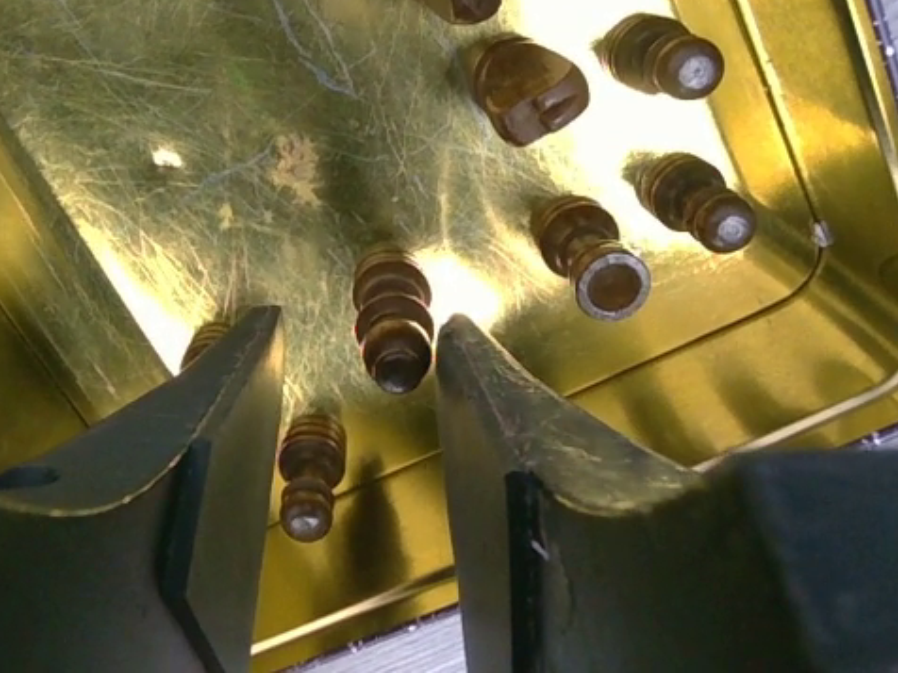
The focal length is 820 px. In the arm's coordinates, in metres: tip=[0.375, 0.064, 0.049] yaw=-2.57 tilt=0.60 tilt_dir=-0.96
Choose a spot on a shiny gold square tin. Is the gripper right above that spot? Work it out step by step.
Shiny gold square tin: pixel (12, 40)
Where the gripper would land: (356, 316)
Gap right in the image ≈ -0.070 m
Gap up in the image ≈ 0.050 m
Image right, in the arm's axes = (cos(yaw), sin(yaw)) = (cos(-2.57), sin(-2.57)) = (-0.841, -0.541)
Image up, in the arm's axes = (-sin(yaw), cos(yaw)) = (0.541, -0.841)
Move = gap right × image right + gap up × image up = -0.070 × (-0.841, -0.541) + 0.050 × (0.541, -0.841) = (0.086, -0.004) m
Target = tip + move = (0.375, 0.064) + (0.086, -0.004) = (0.461, 0.060) m
Length of the move = √(0.086² + (-0.004)²) = 0.086 m
Lined up (within 0.02 m)? 0.086 ≥ 0.02, so no
